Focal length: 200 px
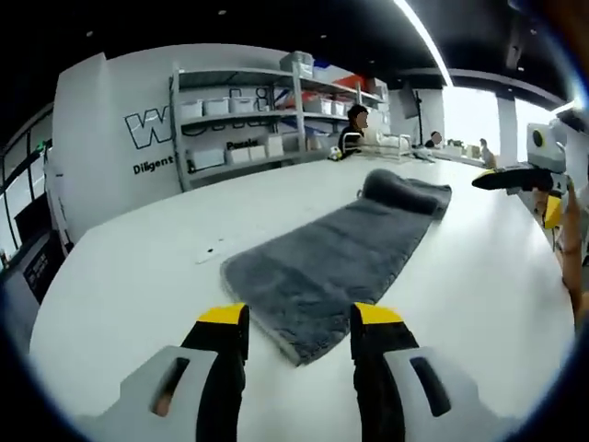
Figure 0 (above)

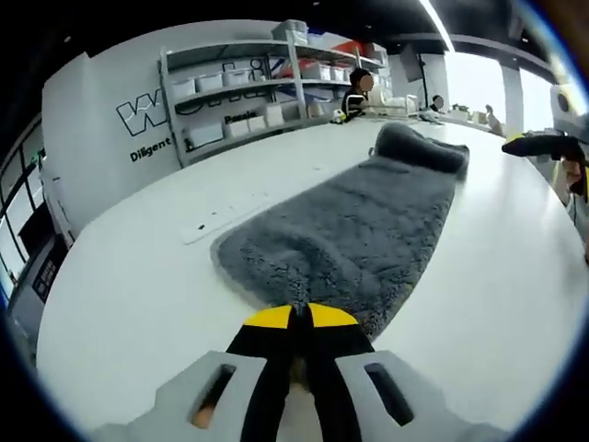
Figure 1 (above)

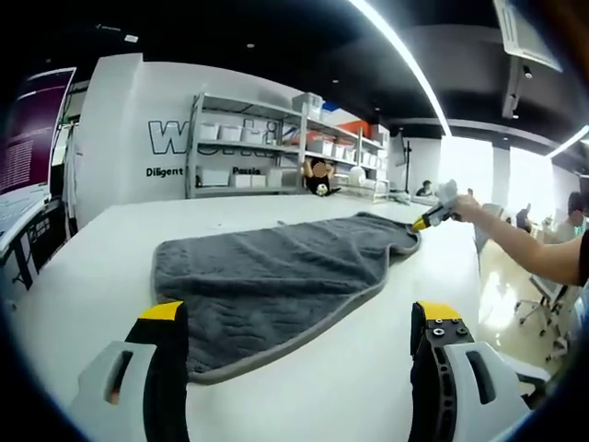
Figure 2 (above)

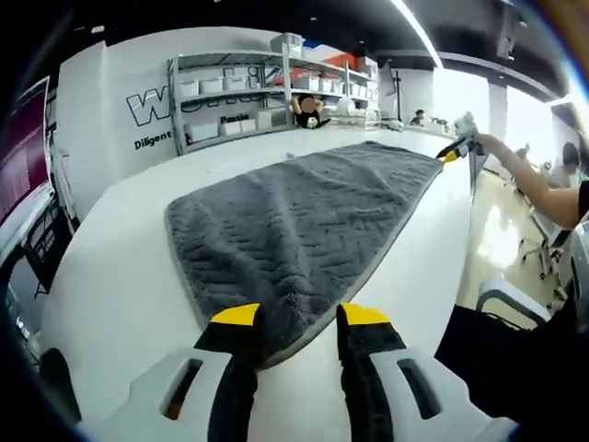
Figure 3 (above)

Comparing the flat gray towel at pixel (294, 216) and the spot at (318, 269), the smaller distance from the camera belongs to the spot at (318, 269).
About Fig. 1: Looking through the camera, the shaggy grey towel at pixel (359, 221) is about 7 in away.
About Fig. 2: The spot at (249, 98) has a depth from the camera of 102 in.
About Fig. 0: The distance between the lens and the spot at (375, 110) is 139 in.
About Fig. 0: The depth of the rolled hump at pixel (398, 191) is 14 in.
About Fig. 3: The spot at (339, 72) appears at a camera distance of 123 in.
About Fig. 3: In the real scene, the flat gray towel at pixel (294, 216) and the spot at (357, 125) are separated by 52 in, point to point.
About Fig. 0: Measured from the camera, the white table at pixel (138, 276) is 9 in away.
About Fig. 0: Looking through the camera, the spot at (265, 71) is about 72 in away.
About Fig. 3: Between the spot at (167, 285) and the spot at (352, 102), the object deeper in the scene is the spot at (352, 102).
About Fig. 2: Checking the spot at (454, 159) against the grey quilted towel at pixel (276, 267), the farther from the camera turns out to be the spot at (454, 159).
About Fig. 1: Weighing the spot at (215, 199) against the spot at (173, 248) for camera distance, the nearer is the spot at (173, 248).
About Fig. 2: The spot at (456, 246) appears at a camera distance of 18 in.
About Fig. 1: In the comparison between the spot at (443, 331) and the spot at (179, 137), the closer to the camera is the spot at (443, 331).
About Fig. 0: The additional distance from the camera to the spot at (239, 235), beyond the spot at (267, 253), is 3 in.
